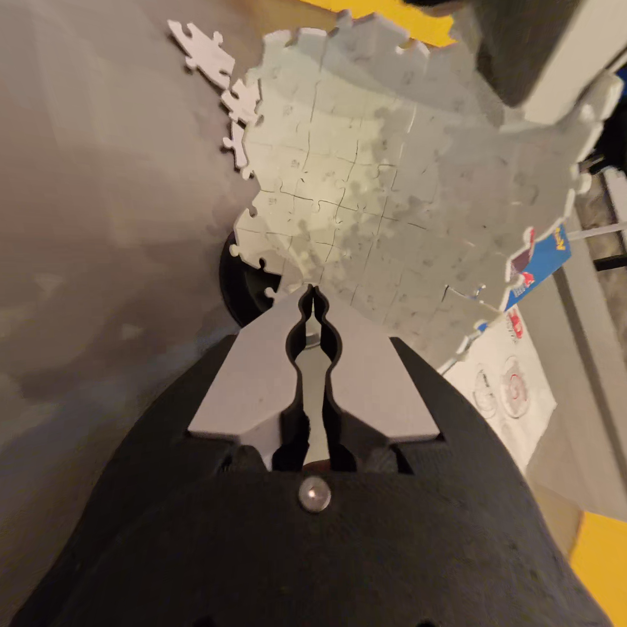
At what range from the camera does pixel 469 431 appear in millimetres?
65

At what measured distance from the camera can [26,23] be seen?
119 millimetres

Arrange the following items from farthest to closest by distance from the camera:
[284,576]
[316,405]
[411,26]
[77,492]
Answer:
[411,26]
[316,405]
[77,492]
[284,576]

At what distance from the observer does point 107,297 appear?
12.0 centimetres

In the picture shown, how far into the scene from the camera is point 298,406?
73 millimetres

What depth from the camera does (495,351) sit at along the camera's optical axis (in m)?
0.273

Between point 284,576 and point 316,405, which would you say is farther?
point 316,405

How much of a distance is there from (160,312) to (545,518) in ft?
1.377

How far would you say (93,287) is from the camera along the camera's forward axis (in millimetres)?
118

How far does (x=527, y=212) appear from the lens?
0.331 ft

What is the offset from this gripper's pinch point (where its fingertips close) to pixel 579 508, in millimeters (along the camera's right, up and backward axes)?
(326, -254, -170)

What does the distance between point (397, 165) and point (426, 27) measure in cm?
25.3

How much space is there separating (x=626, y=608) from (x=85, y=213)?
52.1 centimetres

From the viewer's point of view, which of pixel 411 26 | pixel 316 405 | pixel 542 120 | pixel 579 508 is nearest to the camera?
pixel 542 120

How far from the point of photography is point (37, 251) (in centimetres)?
11.1

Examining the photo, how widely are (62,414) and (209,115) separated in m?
0.171

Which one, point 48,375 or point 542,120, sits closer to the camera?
point 542,120

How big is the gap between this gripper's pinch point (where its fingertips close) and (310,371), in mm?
54

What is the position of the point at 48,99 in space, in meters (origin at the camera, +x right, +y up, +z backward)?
(-0.120, 0.097, -0.119)

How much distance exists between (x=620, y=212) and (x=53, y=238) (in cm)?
483.9

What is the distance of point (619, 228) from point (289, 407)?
388mm

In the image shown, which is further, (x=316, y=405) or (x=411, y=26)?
(x=411, y=26)

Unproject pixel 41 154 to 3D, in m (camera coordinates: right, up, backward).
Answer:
(-0.120, 0.070, -0.116)

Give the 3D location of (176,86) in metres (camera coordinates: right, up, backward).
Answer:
(-0.077, 0.128, -0.149)

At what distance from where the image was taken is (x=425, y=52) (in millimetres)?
94

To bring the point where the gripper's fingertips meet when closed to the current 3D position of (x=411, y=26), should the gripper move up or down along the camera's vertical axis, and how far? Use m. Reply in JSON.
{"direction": "up", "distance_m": 0.262}

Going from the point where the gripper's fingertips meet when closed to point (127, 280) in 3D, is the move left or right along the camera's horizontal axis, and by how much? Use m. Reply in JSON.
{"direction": "left", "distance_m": 0.089}
